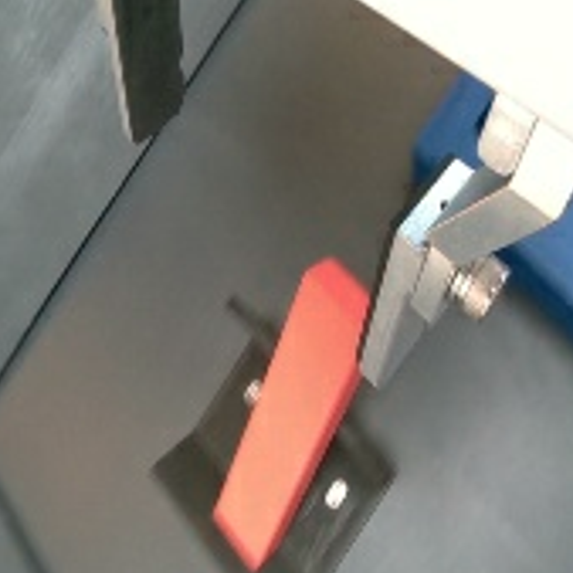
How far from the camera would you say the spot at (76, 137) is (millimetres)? 406 millimetres
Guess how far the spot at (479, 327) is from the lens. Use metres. 0.355 metres
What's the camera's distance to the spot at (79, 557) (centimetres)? 38.5 centimetres
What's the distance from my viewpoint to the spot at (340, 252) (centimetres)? 38.4 centimetres
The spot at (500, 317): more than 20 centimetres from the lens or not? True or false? True
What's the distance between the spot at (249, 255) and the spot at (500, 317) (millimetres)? 173 millimetres
